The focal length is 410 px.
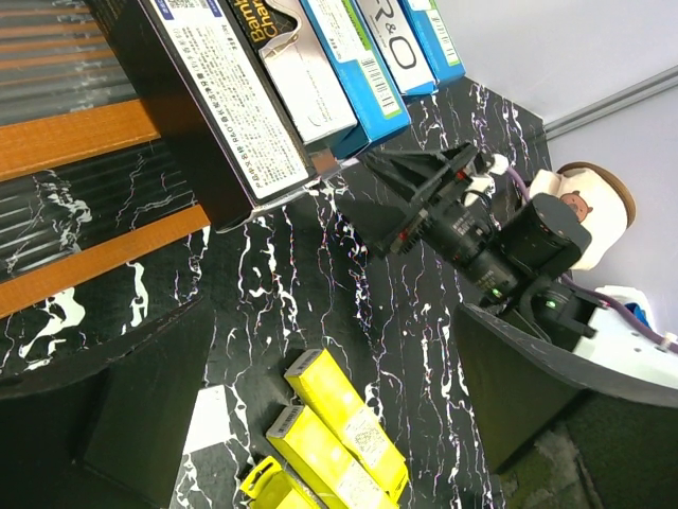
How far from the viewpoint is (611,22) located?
24.93 inches

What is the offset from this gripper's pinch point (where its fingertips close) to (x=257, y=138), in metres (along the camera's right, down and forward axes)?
(-0.039, -0.079, 0.056)

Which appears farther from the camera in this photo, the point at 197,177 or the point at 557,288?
the point at 557,288

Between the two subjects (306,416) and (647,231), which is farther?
(647,231)

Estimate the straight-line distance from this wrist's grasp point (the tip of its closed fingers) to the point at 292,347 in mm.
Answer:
282

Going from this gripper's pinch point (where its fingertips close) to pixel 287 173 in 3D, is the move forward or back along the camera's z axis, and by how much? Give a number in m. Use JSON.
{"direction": "forward", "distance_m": 0.063}

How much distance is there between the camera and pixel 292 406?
39.2 centimetres

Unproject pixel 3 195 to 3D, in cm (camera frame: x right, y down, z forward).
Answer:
(-24.6, -4.6, 29.8)

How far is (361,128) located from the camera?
0.851 feet

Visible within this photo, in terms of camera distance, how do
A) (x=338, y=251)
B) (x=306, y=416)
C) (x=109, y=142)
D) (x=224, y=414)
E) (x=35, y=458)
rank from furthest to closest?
(x=338, y=251)
(x=306, y=416)
(x=224, y=414)
(x=109, y=142)
(x=35, y=458)

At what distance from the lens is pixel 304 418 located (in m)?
0.374

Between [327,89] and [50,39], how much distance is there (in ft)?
0.857

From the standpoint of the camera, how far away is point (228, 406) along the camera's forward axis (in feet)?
1.203

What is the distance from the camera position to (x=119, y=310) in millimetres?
330

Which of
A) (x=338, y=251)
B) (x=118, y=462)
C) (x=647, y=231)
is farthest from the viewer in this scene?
(x=647, y=231)

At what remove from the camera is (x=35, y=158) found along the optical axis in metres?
0.180

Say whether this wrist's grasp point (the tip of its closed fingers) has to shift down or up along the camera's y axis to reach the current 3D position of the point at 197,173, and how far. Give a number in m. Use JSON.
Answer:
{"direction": "up", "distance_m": 0.063}

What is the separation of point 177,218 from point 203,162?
0.537ft

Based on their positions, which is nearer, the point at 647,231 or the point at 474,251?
the point at 474,251

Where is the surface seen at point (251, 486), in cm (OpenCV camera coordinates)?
(-7.9, 20.2, 36.4)

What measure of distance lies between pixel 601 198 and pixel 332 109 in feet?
2.207

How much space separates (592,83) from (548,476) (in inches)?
36.24

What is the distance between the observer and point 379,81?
275mm

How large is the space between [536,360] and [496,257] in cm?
34.6

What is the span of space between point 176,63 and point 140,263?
207 millimetres

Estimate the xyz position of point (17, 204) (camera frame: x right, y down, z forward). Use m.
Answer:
(-0.239, -0.040, 0.302)

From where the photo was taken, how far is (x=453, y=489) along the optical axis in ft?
1.694
